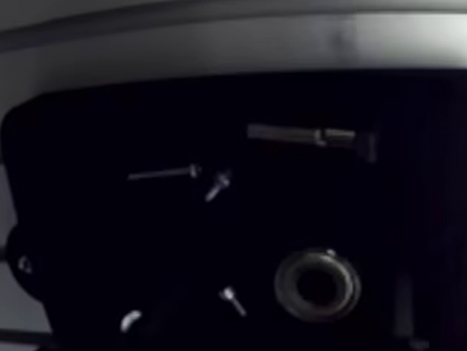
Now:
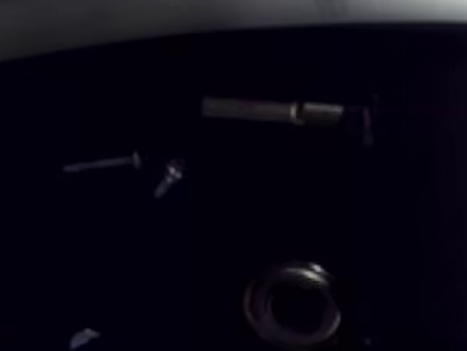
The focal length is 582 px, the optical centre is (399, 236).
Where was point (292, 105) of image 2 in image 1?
[316, 131]
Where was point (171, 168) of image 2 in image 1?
[221, 177]
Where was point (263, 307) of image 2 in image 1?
[289, 287]
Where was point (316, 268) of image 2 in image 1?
[332, 253]
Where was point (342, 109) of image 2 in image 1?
[354, 134]
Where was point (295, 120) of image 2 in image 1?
[319, 141]
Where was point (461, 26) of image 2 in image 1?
[442, 72]
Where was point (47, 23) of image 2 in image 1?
[117, 60]
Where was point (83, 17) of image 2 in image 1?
[149, 57]
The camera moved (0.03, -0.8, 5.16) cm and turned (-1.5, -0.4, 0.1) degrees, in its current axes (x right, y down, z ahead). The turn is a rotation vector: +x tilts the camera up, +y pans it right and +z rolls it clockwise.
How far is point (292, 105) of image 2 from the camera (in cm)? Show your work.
Match in image 1: (316, 131)
Lens distortion: small
Without the rotation = (316, 131) rotated by (1.5, 0.4, -0.1) degrees = (320, 115)
Disparity in x = 320 - 292 = 28 px
Pixels from centre = 320 - 399 = -79 px
Depth = (focal length * move right - pixels from centre * move ahead) / disparity = (582 * 0.03 - (-79) * 5.16) / 28 = (17.46 - (-407.64)) / 28 = 425.1 / 28 = 15.2 cm
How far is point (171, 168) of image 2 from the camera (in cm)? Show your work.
Match in image 1: (221, 177)
Lens distortion: too large to triangulate
Depth by eye ~ 15.7 cm
